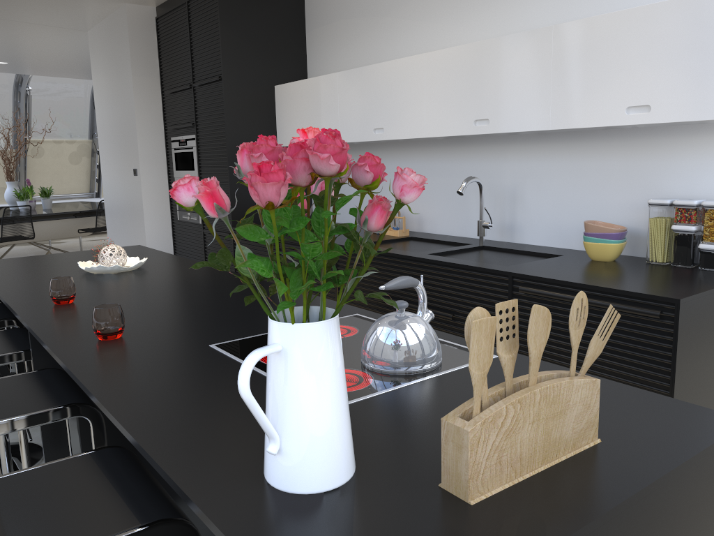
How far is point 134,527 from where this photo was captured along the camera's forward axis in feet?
3.74

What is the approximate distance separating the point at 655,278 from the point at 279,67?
3.73 meters

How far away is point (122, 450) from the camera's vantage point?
147cm

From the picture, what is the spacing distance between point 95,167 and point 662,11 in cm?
1212

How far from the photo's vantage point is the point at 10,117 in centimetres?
1134

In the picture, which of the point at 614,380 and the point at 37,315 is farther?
the point at 614,380

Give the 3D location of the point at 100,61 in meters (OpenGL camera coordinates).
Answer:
(-2.80, 2.26, -6.75)

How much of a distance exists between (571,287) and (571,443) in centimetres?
165

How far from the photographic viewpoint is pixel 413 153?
4534mm

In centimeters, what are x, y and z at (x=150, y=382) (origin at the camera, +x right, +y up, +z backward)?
(-52, -29, -157)

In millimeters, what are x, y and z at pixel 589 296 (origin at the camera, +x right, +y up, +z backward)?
(981, -119, -2608)

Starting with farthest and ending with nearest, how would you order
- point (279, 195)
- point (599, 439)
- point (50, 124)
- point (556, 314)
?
point (50, 124), point (556, 314), point (599, 439), point (279, 195)

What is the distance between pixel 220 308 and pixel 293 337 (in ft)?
4.63

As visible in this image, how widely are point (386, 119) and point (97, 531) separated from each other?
3.48 m

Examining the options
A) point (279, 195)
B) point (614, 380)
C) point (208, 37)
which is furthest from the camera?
point (208, 37)

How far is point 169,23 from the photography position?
5784 mm

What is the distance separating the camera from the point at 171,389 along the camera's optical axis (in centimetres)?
151

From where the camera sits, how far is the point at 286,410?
1.01m

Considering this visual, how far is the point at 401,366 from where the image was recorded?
62.1 inches

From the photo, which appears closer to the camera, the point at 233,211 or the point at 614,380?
the point at 614,380

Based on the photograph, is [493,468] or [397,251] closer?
[493,468]

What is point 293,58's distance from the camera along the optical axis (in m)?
5.39

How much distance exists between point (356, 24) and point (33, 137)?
927cm
